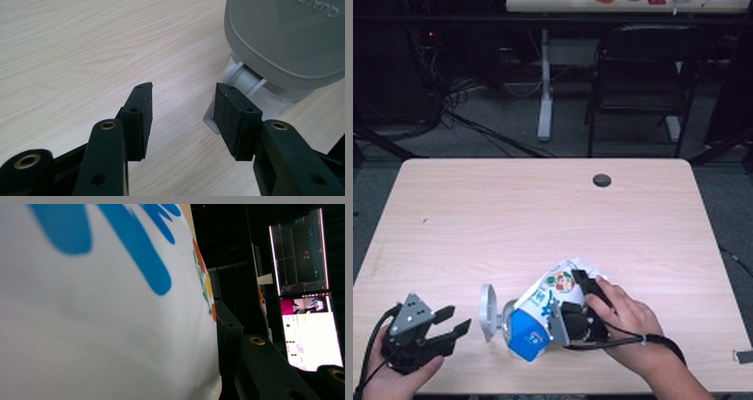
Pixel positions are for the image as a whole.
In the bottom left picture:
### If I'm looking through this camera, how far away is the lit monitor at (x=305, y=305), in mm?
1220 mm

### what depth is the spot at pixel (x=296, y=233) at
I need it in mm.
1109 mm

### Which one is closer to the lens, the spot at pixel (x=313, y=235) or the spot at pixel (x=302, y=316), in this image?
the spot at pixel (x=313, y=235)

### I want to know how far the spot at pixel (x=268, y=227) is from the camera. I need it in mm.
1138 mm

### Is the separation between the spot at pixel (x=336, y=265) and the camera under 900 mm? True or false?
false

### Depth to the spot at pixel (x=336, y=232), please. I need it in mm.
1160 mm

